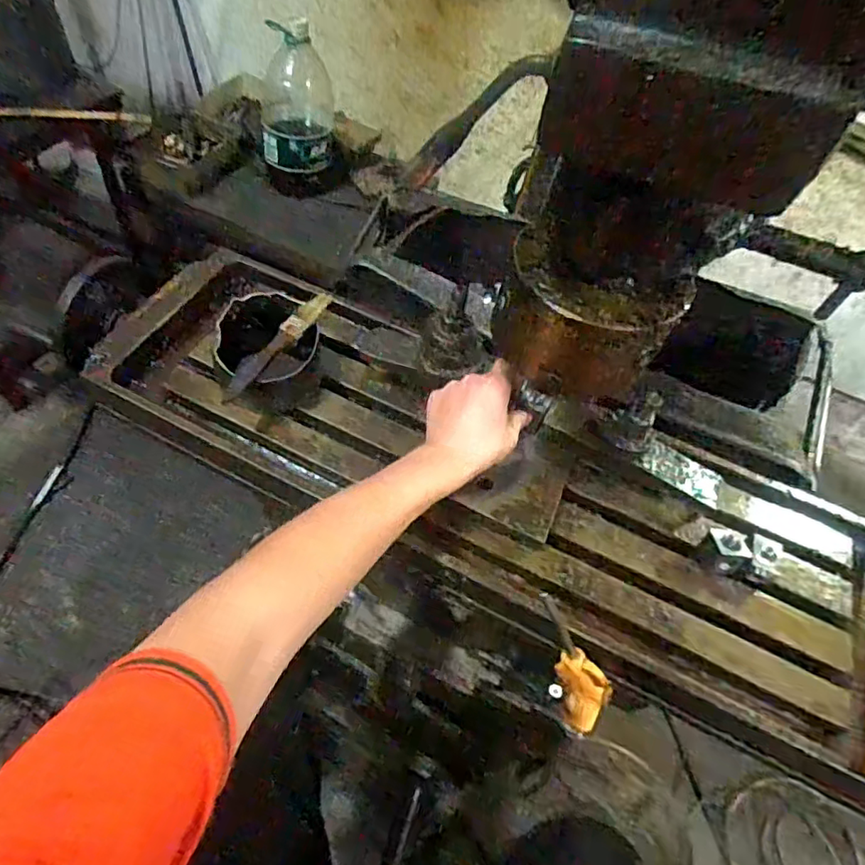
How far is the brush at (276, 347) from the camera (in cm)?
54.6
